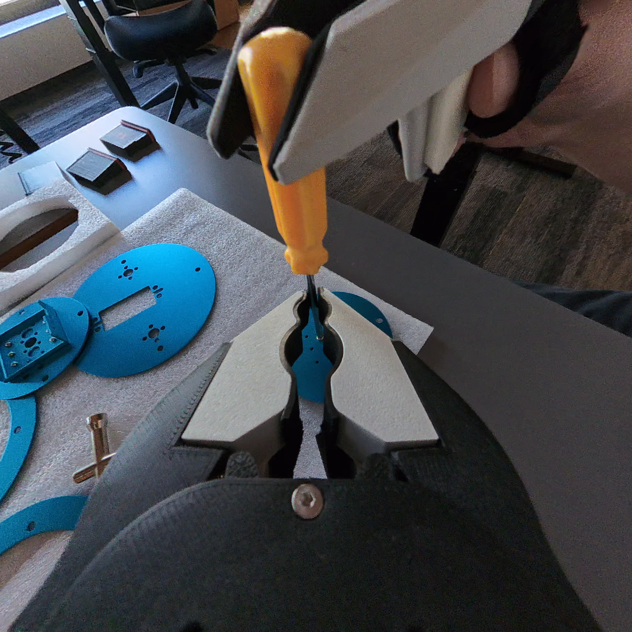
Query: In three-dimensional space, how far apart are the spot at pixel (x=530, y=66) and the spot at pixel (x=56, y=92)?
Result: Just about 3293 mm.
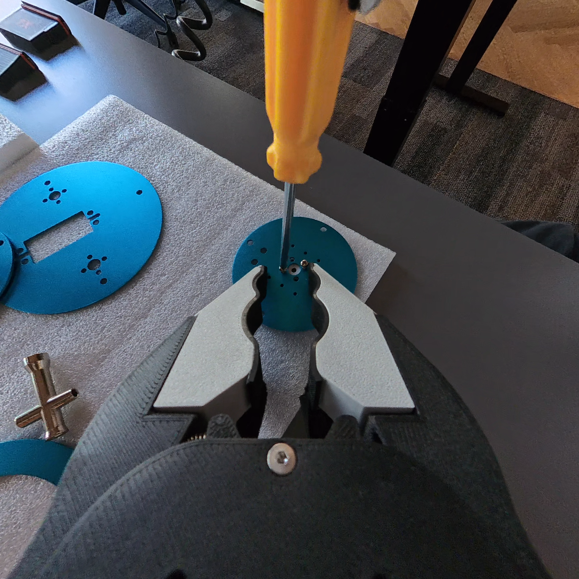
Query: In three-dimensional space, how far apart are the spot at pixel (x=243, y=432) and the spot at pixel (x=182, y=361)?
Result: Just about 75 mm.
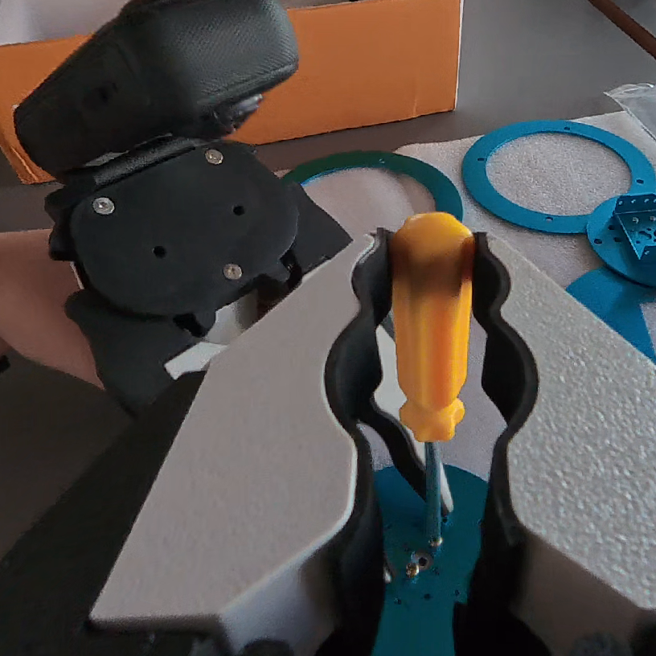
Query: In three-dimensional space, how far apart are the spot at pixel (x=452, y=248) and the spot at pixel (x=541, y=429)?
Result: Just about 59 mm.
